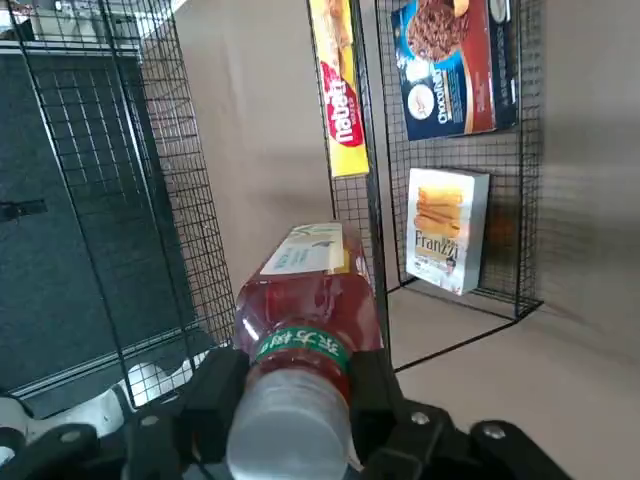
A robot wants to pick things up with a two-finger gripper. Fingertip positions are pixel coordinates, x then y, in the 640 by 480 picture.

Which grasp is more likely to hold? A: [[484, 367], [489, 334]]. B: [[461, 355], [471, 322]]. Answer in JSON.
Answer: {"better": "B", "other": "misses"}

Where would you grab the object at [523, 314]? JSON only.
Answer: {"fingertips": [[467, 357], [474, 326]]}

